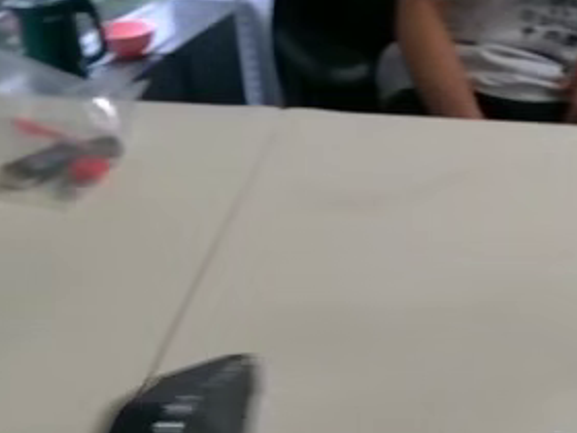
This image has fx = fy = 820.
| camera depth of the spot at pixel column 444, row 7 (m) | 1.14 |
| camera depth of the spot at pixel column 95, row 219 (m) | 0.58 |
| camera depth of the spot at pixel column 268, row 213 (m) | 0.59 |
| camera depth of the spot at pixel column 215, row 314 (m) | 0.48 |
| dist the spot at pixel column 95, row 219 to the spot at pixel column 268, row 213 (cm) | 12 |
